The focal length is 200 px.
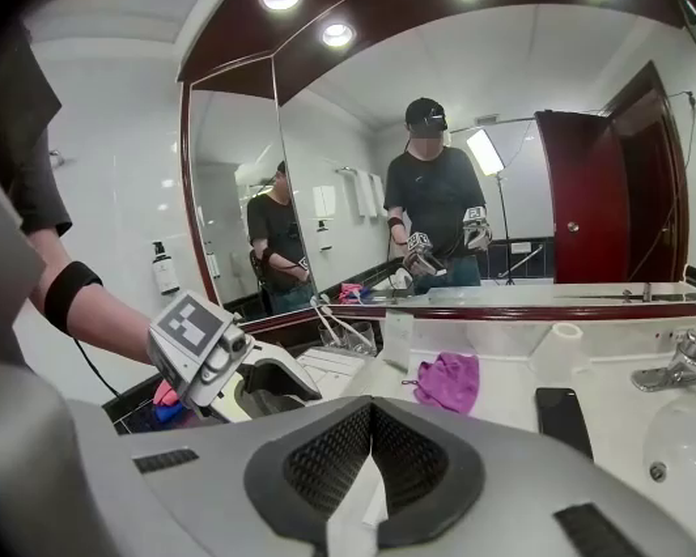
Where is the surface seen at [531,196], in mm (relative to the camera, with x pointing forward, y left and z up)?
(1416, -1799, 873)

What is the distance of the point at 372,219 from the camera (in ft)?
5.305

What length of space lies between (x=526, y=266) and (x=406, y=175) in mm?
2004

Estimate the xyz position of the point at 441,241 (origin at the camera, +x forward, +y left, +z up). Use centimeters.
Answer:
(96.8, -49.2, 20.6)

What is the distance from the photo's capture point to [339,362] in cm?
45.3

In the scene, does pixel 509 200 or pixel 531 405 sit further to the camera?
pixel 509 200

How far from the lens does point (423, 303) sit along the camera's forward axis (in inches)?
18.90

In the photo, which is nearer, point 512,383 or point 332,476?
point 332,476

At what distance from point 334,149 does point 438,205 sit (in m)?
0.887

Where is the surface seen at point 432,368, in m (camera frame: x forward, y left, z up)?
(0.373, -0.180, -0.194)

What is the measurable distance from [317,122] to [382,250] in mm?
1130

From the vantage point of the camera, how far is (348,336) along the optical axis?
55.2 cm

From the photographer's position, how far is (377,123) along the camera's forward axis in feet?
5.095

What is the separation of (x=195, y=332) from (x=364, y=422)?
0.185 m

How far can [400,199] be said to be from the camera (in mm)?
1015

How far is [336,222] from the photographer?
4.184ft

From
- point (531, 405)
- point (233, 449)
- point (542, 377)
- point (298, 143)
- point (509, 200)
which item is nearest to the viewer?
point (233, 449)

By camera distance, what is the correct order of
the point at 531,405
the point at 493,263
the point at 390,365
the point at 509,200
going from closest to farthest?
the point at 531,405
the point at 390,365
the point at 509,200
the point at 493,263

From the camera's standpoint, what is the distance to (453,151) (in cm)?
84.1

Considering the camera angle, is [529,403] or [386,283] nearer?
[529,403]

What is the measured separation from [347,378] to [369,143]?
198.4 cm

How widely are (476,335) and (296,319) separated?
57.3 centimetres

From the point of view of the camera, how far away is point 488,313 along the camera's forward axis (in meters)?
0.370
